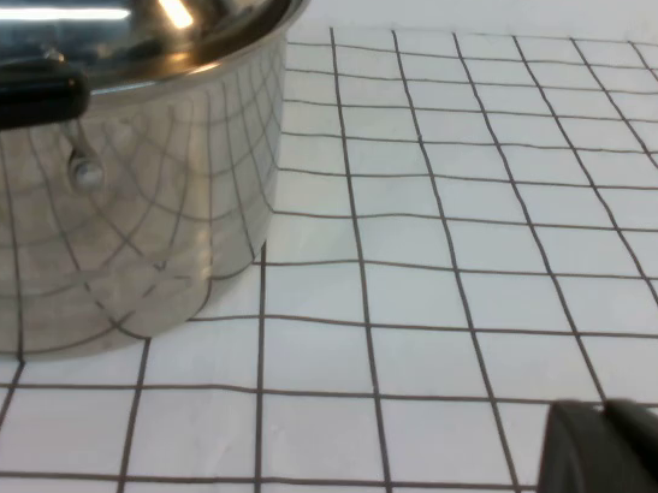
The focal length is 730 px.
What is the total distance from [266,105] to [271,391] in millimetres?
113

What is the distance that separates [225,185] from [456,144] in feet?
0.671

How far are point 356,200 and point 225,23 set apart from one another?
6.60 inches

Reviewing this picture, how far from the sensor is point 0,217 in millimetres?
231

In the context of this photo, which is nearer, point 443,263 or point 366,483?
point 366,483

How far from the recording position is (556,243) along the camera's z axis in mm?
383

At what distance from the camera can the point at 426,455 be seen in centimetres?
27.9

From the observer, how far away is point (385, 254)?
36.3 centimetres

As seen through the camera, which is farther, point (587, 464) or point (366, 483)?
point (366, 483)

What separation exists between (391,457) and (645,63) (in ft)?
1.354

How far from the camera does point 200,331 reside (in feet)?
1.021

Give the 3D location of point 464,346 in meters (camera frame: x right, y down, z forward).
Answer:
(0.060, 0.044, 0.322)

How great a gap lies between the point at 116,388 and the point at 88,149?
107 mm

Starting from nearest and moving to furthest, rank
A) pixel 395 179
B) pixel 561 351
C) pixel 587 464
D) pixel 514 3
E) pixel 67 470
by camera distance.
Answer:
1. pixel 587 464
2. pixel 67 470
3. pixel 561 351
4. pixel 395 179
5. pixel 514 3

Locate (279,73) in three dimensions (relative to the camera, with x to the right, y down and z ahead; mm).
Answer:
(-19, -66, 281)

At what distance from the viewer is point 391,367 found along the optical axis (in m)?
0.309

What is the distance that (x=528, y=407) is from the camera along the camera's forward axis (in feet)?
0.988

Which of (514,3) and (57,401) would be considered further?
(514,3)

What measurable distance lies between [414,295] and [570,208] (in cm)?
12.1

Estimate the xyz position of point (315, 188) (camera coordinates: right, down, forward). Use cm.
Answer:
(-0.7, -3.2, 39.8)

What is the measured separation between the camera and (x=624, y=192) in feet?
1.392

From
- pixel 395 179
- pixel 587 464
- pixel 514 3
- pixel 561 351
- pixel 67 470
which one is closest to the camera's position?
pixel 587 464

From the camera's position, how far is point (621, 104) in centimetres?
50.5
